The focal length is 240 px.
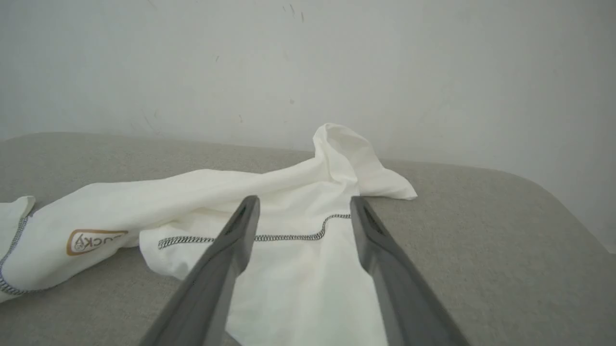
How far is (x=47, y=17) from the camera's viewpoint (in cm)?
46.4

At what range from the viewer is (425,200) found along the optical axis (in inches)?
12.63

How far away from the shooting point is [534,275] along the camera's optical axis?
230 millimetres

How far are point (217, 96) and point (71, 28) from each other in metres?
0.33

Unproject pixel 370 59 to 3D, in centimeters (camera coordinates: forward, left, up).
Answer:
(42.7, -11.6, 20.3)

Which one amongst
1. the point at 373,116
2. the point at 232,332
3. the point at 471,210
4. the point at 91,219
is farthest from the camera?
the point at 373,116

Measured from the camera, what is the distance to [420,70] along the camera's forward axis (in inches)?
16.68

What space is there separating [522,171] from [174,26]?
77.9cm

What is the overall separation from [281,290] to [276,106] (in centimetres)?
39.3

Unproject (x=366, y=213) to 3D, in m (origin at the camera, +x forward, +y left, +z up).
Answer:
(0.098, -0.025, -0.017)

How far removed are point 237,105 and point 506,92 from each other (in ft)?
1.72

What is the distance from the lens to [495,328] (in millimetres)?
186

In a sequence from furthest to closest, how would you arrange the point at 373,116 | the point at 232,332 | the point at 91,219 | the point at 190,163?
the point at 373,116 → the point at 190,163 → the point at 91,219 → the point at 232,332

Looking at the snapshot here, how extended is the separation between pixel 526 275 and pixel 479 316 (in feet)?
0.28

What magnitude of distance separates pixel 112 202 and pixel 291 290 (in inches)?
7.50

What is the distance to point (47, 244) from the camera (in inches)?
7.38

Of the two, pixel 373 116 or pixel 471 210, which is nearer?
pixel 471 210

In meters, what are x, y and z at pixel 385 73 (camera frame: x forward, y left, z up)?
(0.436, -0.147, 0.183)

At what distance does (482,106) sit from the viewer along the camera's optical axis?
17.36 inches

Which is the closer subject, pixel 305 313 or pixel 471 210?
pixel 305 313

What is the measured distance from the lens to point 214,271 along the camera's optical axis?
7.2 centimetres

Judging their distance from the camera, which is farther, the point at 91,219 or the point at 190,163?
the point at 190,163

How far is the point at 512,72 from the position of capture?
0.40m
